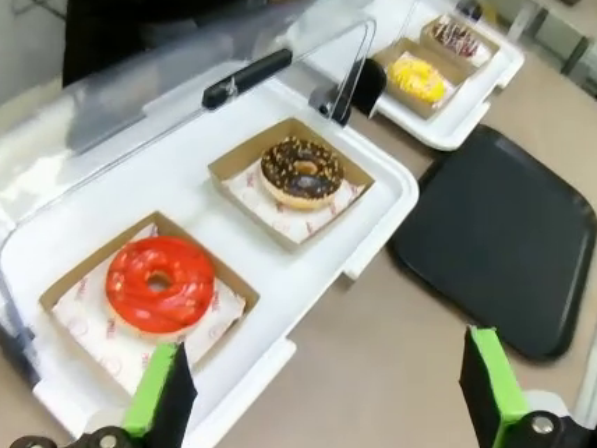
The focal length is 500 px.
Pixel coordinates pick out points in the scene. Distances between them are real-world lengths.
- straight-line distance the point at (258, 94) to the point at (501, 78): 46.2 centimetres.
- the point at (82, 286) distance from viewpoint: 41.9 centimetres.
- the point at (583, 130) range from camera: 86.5 centimetres.
